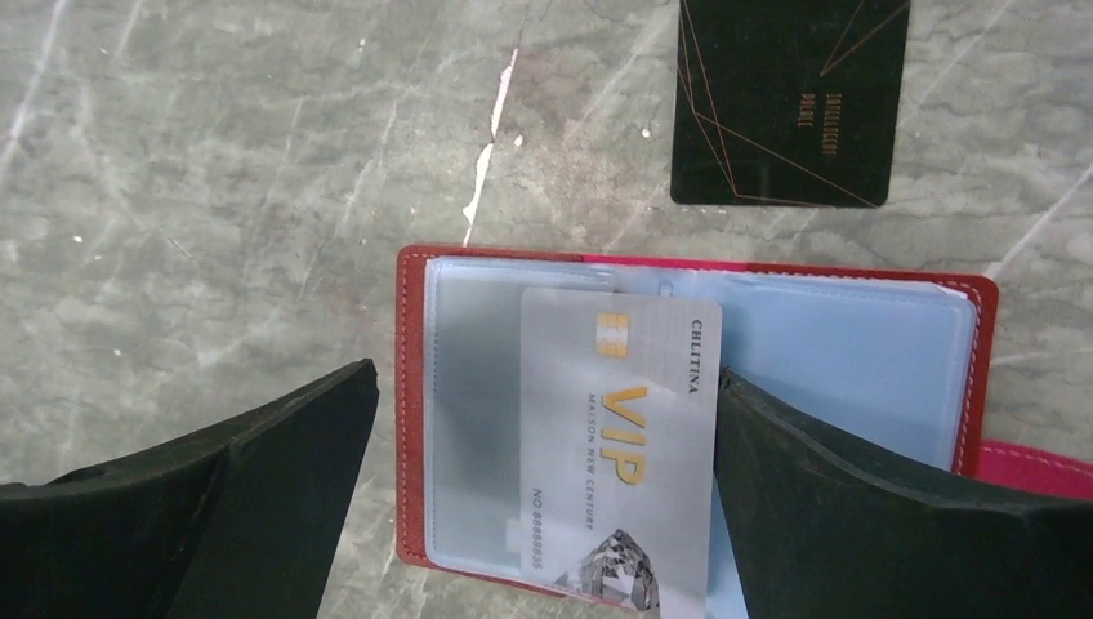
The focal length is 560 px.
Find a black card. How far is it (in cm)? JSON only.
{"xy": [790, 63], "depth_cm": 14.0}
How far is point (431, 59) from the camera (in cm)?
16.5
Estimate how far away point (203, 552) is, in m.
0.078
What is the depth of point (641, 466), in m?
0.147
